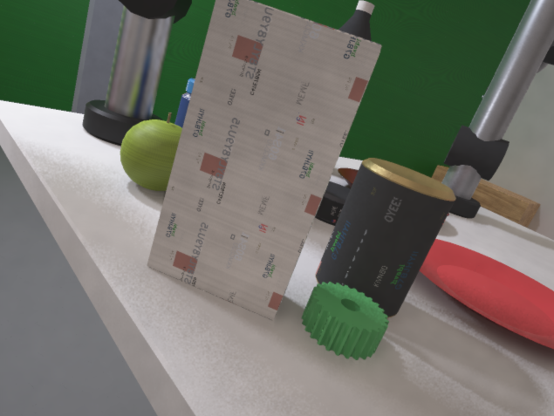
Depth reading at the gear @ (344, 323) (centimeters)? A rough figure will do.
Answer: 25
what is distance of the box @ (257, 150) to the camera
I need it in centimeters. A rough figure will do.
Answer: 23
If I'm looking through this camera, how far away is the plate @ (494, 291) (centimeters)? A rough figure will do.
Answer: 45
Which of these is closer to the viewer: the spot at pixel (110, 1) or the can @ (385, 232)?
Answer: can @ (385, 232)
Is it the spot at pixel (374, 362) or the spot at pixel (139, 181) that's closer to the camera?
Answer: spot at pixel (374, 362)
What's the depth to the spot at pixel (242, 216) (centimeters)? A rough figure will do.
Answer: 25
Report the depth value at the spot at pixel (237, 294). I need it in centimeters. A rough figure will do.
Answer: 26
